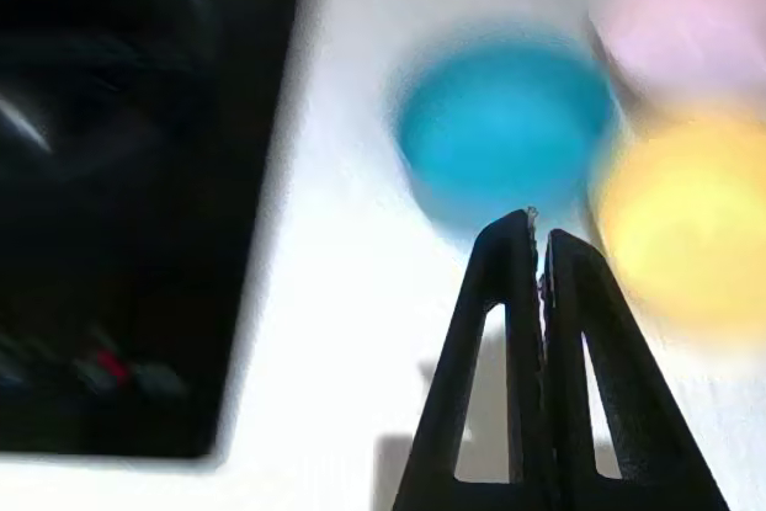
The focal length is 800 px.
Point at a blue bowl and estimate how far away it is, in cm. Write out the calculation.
Location: (504, 117)
Endpoints: (398, 137), (611, 121)
Size in pixels = √((611 - 398)² + (137 - 121)²) = 214 px
Real size ≈ 11.3 cm
Depth = focal length · real size / size in pixels = 800 · 11.3 / 214 = 42.2 cm
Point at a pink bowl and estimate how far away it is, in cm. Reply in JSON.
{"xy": [706, 12], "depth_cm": 47.5}
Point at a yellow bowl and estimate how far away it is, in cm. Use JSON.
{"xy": [728, 219], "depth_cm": 42.1}
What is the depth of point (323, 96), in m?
0.466
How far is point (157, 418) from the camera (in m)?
0.381
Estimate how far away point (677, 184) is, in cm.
43.4
